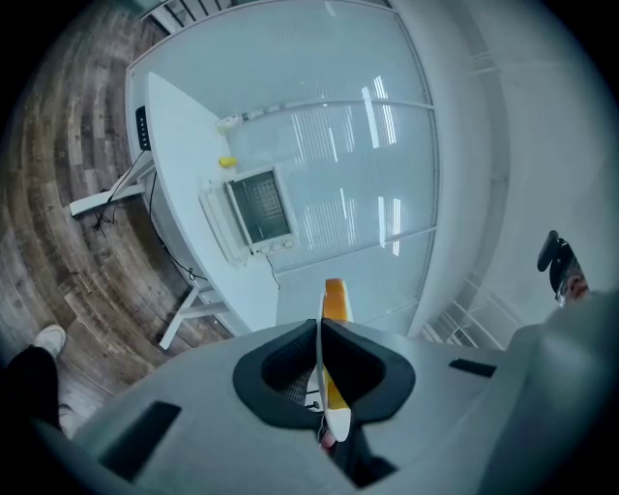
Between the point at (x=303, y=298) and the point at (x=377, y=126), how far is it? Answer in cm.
150.2 centimeters
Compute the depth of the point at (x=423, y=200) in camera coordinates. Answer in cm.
106.0 centimeters
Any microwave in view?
yes
